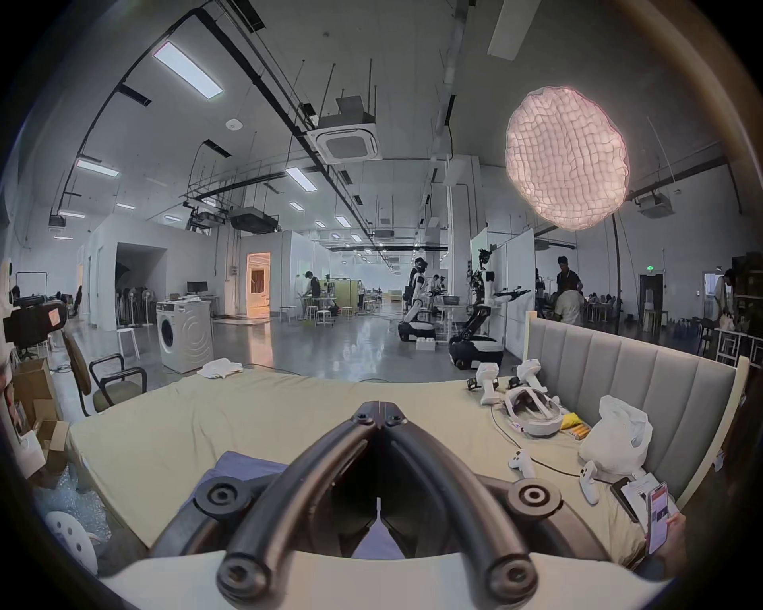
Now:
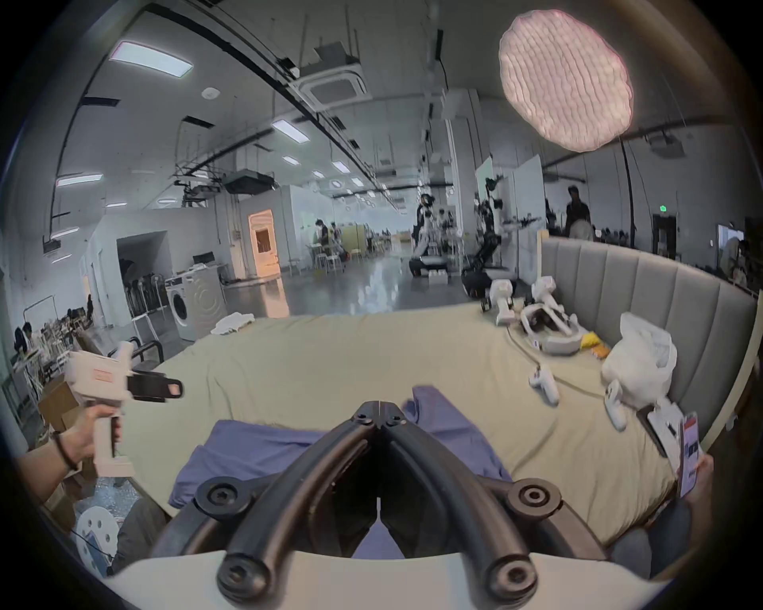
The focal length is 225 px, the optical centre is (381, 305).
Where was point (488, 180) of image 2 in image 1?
[482, 251]
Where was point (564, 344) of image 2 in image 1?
[545, 426]
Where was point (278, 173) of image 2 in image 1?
[282, 217]
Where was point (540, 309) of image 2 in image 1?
[524, 391]
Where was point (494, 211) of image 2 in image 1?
[485, 283]
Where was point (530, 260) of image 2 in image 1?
[517, 331]
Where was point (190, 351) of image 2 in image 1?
[175, 388]
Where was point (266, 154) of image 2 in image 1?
[274, 195]
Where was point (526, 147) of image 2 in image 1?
[520, 215]
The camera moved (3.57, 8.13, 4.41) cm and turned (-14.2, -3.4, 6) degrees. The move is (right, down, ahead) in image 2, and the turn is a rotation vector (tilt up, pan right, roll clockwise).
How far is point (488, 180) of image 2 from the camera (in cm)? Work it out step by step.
Same point in image 1: (482, 251)
Lens distortion: too large to triangulate
Estimated depth ≈ 235.1 cm
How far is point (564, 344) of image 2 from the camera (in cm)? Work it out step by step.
Same point in image 1: (545, 426)
Lens distortion: too large to triangulate
Estimated depth ≈ 56.3 cm
